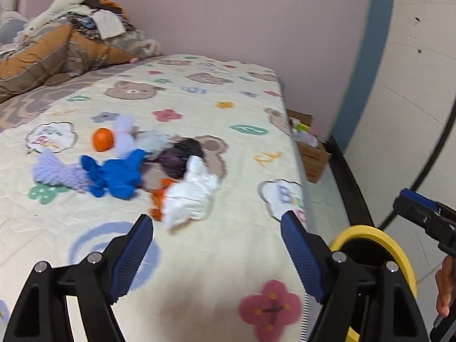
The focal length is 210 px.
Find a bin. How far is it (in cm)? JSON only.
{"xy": [379, 243], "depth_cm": 33.2}
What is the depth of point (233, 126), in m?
0.55
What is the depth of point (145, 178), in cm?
34.2
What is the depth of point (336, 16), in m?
1.11
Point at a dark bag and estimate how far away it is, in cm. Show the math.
Pixel: (181, 153)
Endpoints: (165, 172), (197, 140)
Apparent size = sqrt((197 - 165)^2 + (172 - 140)^2) = 45 px
Real size: about 7.9 cm
Distance from the camera = focal length * real size / apparent size = 210 * 7.9 / 45 = 36.9 cm
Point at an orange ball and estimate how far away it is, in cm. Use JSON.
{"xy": [103, 139], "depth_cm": 38.3}
